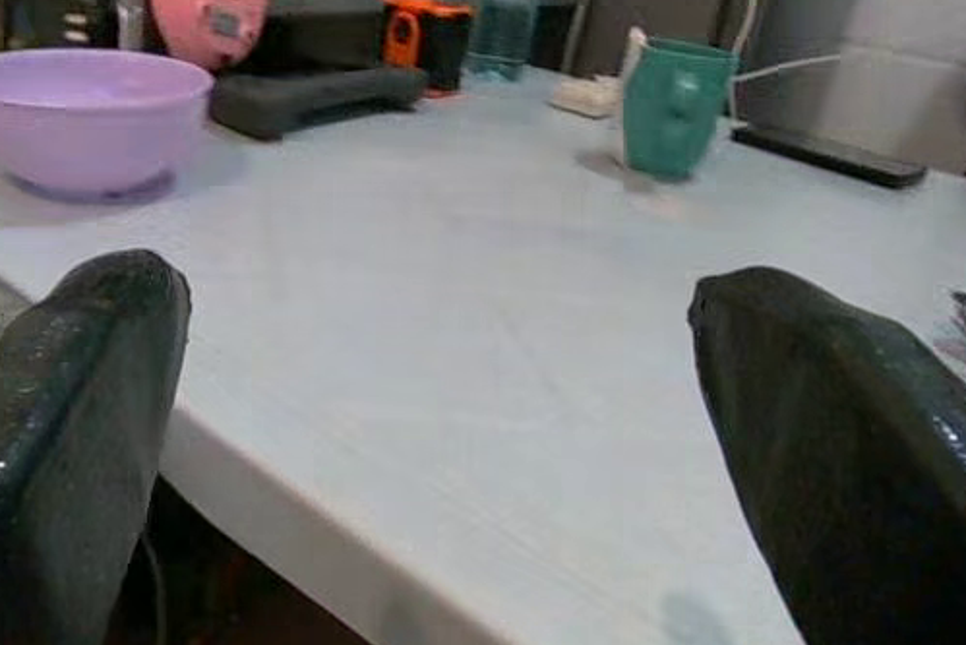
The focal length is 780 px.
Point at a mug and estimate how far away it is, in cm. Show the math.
Position in the image: (674, 103)
Opposite edges: (622, 97), (716, 121)
Size in the image = √((716 - 622)² + (121 - 97)²) = 97 px
Physical size ≈ 7.0 cm
Depth = focal length · physical size / size in the image = 780 · 7.0 / 97 = 56.3 cm
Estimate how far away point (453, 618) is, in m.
0.220
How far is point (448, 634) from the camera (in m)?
0.223
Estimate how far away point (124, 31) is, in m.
0.620
